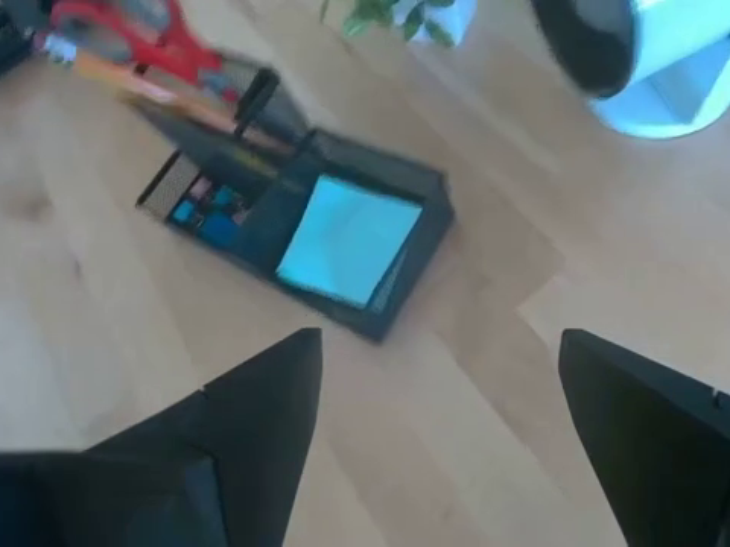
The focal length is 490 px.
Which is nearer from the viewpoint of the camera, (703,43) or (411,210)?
(703,43)

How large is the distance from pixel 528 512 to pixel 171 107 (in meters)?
0.32

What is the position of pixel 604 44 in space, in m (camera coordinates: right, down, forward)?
(0.139, -0.133, 0.273)

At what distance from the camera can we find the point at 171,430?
0.208 ft

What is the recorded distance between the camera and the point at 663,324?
271mm

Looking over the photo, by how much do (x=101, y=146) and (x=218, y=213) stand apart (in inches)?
6.43

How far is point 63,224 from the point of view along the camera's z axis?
43.7 centimetres

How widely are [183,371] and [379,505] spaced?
16.3cm

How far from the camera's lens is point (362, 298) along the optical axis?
320mm

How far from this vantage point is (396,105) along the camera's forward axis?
0.39m

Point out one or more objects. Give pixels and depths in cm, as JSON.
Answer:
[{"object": "organizer", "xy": [298, 228], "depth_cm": 35.0}]

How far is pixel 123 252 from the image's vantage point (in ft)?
1.33

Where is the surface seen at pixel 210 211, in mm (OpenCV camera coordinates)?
(-117, -47, 388)

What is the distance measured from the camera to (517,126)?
348 millimetres

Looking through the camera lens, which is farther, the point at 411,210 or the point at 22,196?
the point at 22,196

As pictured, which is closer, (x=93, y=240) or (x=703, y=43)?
(x=703, y=43)

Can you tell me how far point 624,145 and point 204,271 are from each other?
311 mm

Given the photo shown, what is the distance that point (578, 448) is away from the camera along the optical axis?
261 millimetres
